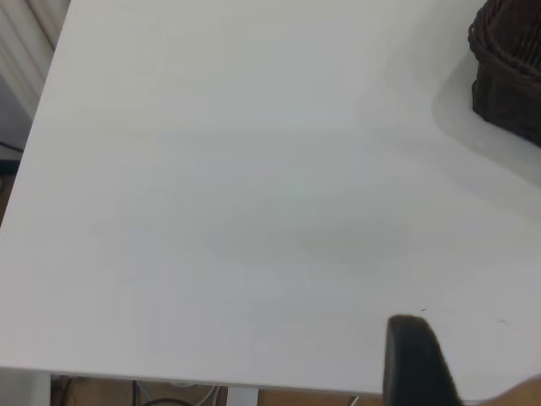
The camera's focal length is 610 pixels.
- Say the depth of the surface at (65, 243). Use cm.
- Around 52.8 cm.
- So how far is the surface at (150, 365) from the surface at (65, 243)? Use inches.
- They're about 5.3 in apart.
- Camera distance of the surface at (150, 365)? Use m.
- Roughly 0.474 m.
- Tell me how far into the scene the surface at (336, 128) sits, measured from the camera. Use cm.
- About 55.7 cm from the camera.
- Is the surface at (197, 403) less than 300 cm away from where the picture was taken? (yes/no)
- yes
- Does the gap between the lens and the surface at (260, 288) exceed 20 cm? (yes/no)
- yes
